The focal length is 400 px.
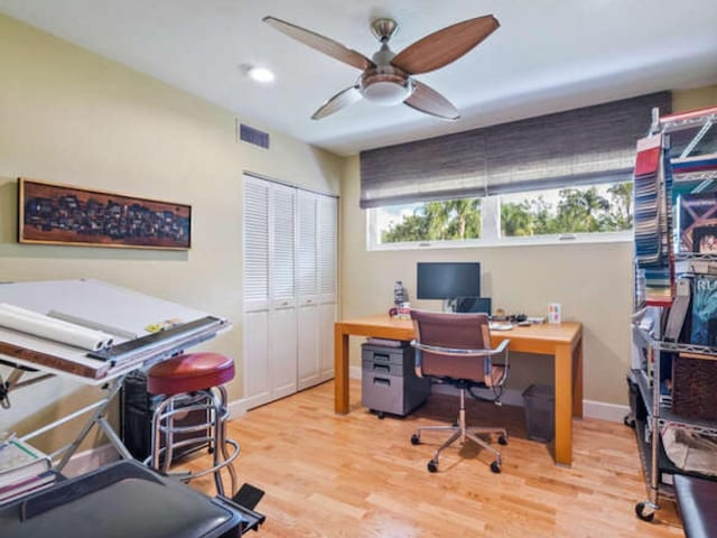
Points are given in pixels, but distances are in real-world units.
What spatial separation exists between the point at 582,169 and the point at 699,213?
4.04 feet

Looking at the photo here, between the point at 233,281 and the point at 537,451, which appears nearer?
the point at 537,451

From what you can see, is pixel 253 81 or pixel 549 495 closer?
pixel 549 495

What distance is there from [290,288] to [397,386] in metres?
1.32

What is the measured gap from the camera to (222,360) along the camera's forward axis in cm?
190

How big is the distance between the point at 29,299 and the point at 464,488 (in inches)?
86.5

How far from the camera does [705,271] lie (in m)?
1.84

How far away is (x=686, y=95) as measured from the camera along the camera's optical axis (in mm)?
2738

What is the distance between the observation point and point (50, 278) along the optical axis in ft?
6.93

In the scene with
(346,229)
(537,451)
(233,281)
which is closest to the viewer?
(537,451)

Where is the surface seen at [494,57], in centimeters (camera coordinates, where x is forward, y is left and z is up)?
(234, -80, 124)

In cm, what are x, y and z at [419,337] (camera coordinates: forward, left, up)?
(253, -39, -44)

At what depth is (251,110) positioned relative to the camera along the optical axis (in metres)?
3.08

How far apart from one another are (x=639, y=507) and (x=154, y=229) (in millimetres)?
3032

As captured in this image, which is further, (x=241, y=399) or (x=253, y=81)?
(x=241, y=399)

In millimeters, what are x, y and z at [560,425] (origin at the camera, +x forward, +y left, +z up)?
(2311, -1175, -908)

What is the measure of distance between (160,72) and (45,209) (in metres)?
1.09

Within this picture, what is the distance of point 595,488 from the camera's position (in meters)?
2.07

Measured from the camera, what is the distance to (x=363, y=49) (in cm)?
225

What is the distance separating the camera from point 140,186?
252cm

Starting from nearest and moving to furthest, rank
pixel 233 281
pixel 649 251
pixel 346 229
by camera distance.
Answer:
pixel 649 251, pixel 233 281, pixel 346 229

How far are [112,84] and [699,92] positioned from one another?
3799mm

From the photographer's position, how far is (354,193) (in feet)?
13.9
